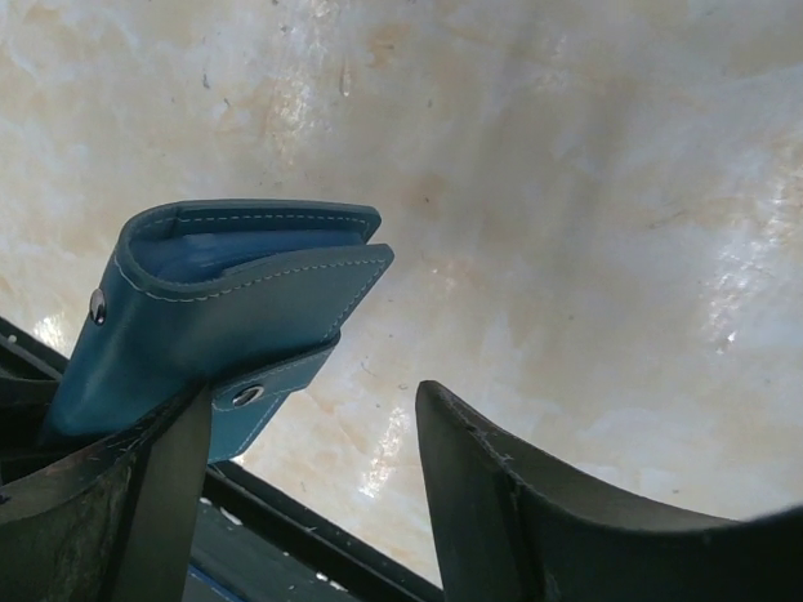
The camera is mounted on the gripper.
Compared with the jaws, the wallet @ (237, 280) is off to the left.
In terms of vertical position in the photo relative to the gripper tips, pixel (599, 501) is further down.
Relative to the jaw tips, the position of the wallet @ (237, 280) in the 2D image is higher.
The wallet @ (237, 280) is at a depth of 10.6cm.
